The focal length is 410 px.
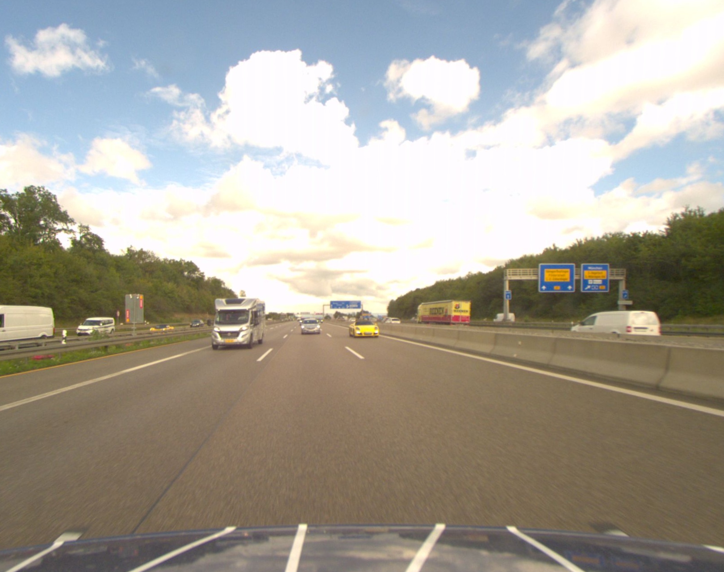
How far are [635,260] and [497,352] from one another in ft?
221

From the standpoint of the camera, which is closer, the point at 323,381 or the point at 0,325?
the point at 323,381

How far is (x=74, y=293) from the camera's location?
144 feet

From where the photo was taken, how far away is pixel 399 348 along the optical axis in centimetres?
2025

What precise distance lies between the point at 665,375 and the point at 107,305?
5760 cm

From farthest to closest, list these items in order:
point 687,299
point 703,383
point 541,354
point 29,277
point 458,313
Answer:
point 687,299, point 458,313, point 29,277, point 541,354, point 703,383

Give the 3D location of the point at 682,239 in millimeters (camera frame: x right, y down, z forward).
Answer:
(43316, -5954, 64472)

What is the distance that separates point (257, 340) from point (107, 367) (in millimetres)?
8885

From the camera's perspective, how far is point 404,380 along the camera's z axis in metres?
10.5

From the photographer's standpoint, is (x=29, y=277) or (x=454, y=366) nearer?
(x=454, y=366)

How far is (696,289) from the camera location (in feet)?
194

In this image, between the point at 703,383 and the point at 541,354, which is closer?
the point at 703,383

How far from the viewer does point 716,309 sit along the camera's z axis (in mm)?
54920

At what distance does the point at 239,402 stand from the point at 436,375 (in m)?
5.69

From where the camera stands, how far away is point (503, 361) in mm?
14135

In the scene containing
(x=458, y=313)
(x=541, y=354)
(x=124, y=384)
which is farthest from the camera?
(x=458, y=313)

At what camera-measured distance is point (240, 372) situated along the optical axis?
39.5 feet

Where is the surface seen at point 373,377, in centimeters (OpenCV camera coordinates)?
(20, 246, 1076)

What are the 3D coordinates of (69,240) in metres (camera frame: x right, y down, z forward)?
(-50.33, -7.79, 63.66)

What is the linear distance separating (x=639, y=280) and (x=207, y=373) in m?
75.1

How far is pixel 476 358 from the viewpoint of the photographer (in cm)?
1538

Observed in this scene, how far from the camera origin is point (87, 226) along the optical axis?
64187 mm

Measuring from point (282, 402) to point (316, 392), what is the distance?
1217 mm
